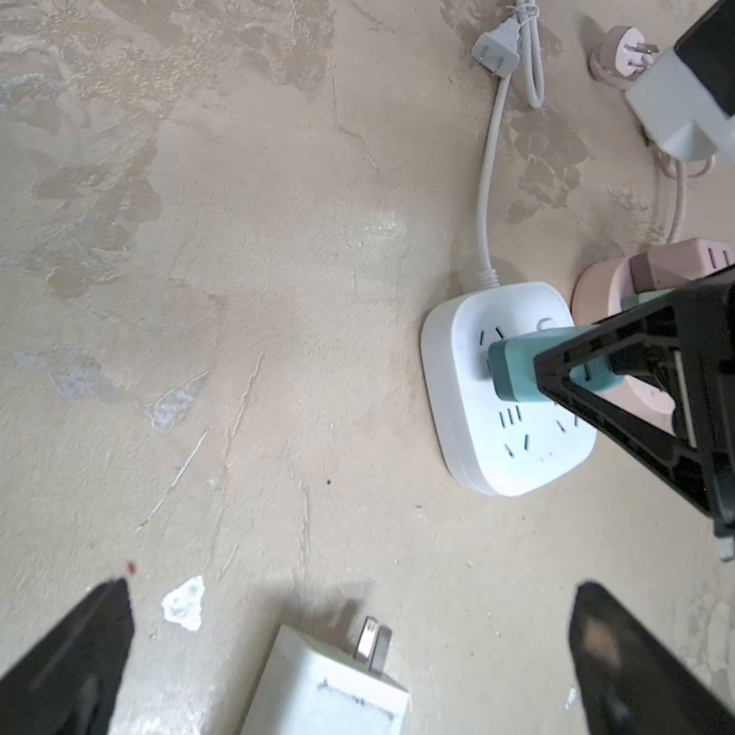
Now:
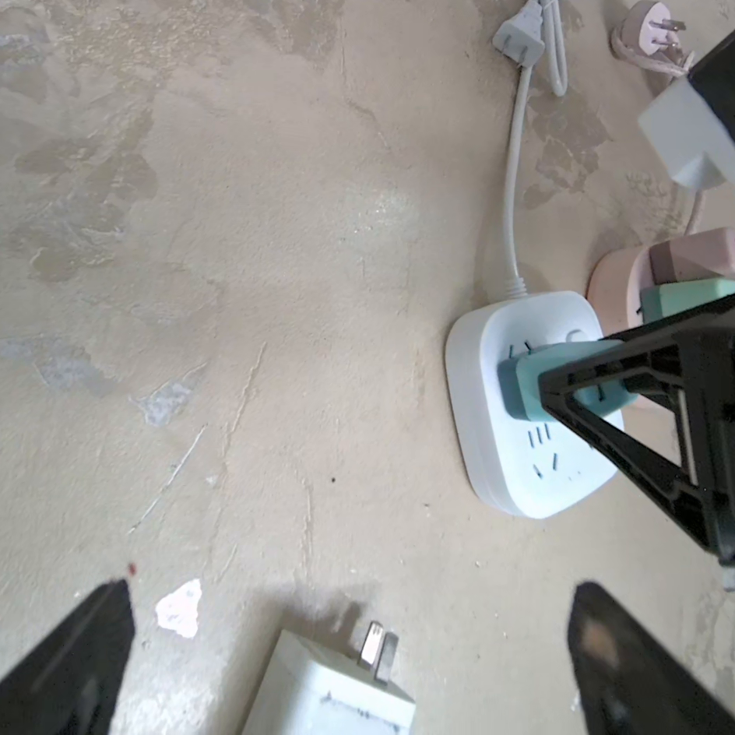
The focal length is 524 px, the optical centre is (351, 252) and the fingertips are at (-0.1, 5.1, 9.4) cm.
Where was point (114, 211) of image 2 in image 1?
[121, 232]
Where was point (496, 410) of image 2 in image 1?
[470, 395]
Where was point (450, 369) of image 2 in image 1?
[425, 362]
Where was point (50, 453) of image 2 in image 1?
[64, 456]
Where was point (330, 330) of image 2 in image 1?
[324, 340]
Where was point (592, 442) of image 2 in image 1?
[589, 419]
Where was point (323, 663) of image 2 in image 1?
[320, 653]
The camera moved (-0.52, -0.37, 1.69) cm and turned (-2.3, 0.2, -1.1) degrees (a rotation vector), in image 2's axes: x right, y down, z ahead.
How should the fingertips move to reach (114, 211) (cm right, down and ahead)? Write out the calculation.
Match in image 1: (121, 232)
Lens distortion: small
With the camera's turn undone = (121, 232) rotated by (2.3, -0.2, 1.1) degrees = (119, 206)
Parallax in x = 119 - 114 = 5 px, too small to triangulate
Depth: about 20.6 cm
Right of the camera = (x - centre x) * depth / focal length = (114 - 351) * 20.6 / 524 = -9.3 cm
Down from the camera = (y - centre y) * depth / focal length = (211 - 252) * 20.6 / 524 = -1.6 cm
Offset = (right, down, depth) - fingertips = (-9.3, -1.6, 20.6) - (-0.1, 5.1, 9.4) = (-9.2, -6.7, 11.2) cm
Between the fingers? no
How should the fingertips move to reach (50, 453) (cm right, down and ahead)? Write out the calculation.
Match in image 1: (64, 456)
Lens distortion: small
With the camera's turn undone = (64, 456) rotated by (2.3, -0.2, 1.1) degrees = (62, 427)
Parallax in y = 427 - 453 = -26 px
Pixels from centre = 427 - 252 = 175 px
Depth = (focal length * move down - pixels from centre * move ahead) / parallax = (524 * (-0.37) - 175 * 1.69) / (-26) = (-193.88 - 295.75) / (-26) = -489.63 / (-26) = 18.8 cm
Right of the camera: about -10.8 cm
Down from the camera: about 6.8 cm
Offset = (right, down, depth) - fingertips = (-10.8, 6.8, 18.8) - (-0.1, 5.1, 9.4) = (-10.7, 1.7, 9.4) cm
Between the fingers? no
